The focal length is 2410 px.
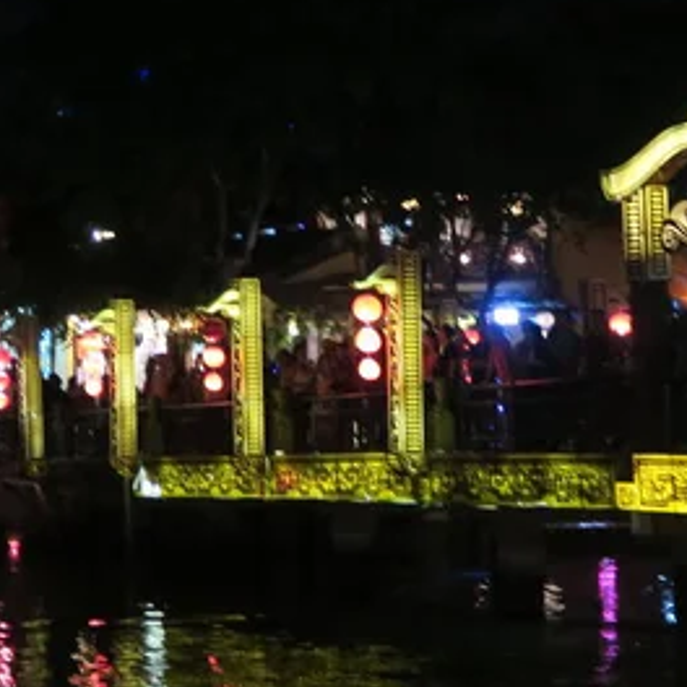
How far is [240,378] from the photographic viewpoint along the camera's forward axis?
2929 cm

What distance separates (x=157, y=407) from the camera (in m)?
32.3

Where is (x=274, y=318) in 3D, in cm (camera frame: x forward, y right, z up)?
(3211, -91, 33)

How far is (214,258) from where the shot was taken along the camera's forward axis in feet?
130

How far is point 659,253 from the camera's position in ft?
78.0

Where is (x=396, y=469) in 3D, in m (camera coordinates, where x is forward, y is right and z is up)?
(26.60, 0.59, -1.39)

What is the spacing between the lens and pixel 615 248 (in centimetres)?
5522

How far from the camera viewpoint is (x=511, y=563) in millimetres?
23241

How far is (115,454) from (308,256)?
524 inches

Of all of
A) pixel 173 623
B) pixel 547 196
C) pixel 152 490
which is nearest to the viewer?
pixel 173 623

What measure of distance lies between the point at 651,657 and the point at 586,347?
11.4 metres

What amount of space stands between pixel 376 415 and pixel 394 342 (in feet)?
8.73

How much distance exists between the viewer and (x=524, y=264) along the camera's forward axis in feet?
168

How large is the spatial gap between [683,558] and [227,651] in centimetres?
549

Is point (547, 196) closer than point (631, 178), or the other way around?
point (631, 178)

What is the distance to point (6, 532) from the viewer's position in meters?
33.2

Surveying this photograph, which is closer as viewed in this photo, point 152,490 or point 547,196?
point 152,490

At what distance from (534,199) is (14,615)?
25188mm

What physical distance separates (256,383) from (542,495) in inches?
212

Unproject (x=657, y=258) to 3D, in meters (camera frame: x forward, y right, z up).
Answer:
(23.80, 3.10, 0.84)

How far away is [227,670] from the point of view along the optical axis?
2025cm

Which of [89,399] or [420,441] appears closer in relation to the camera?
[420,441]

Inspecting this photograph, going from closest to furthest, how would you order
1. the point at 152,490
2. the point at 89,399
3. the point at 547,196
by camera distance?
the point at 152,490, the point at 89,399, the point at 547,196
